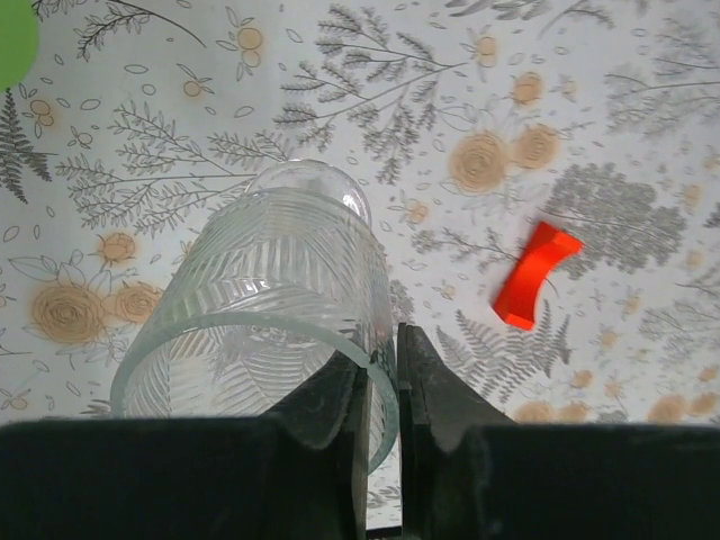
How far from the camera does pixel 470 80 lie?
295 millimetres

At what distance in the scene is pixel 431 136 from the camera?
30.6cm

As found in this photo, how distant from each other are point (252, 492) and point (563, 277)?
37.0cm

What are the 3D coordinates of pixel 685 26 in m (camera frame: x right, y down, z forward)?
(0.214, -0.160, 0.300)

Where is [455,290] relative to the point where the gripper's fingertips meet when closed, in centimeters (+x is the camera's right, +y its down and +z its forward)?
(6.1, -0.5, 20.4)

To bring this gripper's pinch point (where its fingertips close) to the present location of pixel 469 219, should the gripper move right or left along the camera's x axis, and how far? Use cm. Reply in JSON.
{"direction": "right", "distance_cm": 6.7}

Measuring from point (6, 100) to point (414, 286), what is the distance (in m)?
0.258

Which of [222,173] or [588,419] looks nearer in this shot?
[222,173]

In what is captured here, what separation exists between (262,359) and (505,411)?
30.5 cm

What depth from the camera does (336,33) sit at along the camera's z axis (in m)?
0.276

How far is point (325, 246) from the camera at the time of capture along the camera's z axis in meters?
0.138

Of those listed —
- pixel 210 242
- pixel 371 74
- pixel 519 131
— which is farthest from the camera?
pixel 519 131

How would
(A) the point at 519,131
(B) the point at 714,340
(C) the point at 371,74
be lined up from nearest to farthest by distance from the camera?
(C) the point at 371,74, (A) the point at 519,131, (B) the point at 714,340

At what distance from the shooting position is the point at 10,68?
262 mm

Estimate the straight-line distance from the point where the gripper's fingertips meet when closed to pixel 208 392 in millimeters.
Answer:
59

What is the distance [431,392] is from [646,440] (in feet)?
0.194

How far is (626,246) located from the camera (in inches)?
14.18

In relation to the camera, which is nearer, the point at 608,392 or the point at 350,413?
the point at 350,413

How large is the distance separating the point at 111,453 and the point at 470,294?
0.337 meters

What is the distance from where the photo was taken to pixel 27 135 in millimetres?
276

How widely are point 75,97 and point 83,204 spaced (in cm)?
5.9

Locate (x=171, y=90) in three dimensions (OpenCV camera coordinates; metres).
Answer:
(-0.103, -0.099, 0.276)

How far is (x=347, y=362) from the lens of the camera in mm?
108

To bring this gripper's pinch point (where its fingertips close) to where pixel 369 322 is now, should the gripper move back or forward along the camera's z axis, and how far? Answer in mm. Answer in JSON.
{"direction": "back", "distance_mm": 26}

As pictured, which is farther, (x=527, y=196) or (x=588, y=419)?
(x=588, y=419)

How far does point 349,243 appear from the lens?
0.147 meters

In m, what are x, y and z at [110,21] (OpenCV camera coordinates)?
(-0.128, -0.128, 0.260)
